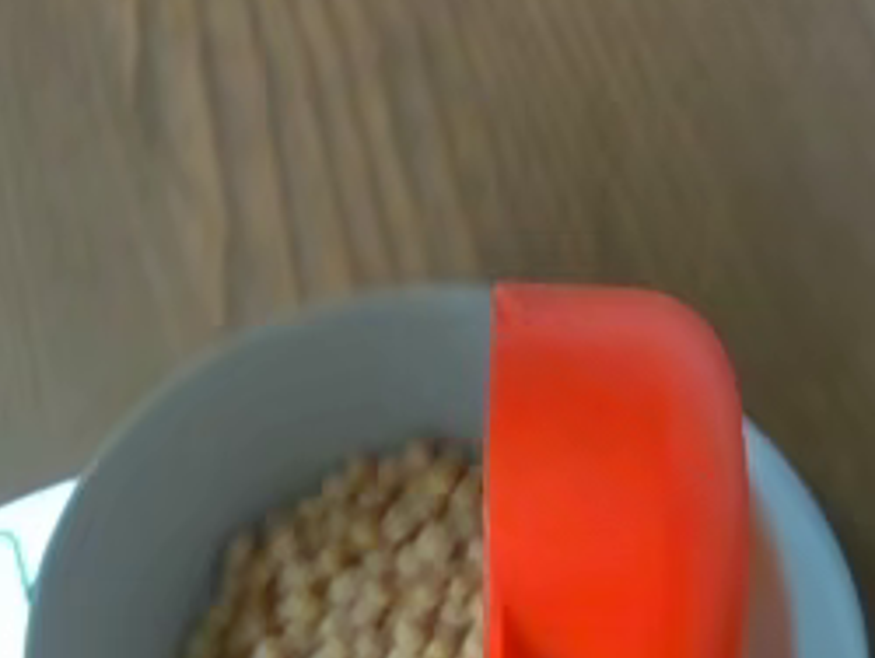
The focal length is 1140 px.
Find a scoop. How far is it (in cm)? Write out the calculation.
Position in the image: (610, 425)
Endpoints: (486, 561), (742, 564)
Size in pixels = √((742 − 486)² + (564 − 561)²) = 256 px
True size ≈ 2.8 cm
Depth = focal length × true size / size in pixels = 1140 × 2.8 / 256 = 12.5 cm
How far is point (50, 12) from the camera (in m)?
0.33
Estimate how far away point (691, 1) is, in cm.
31.4
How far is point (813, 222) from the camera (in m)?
0.29
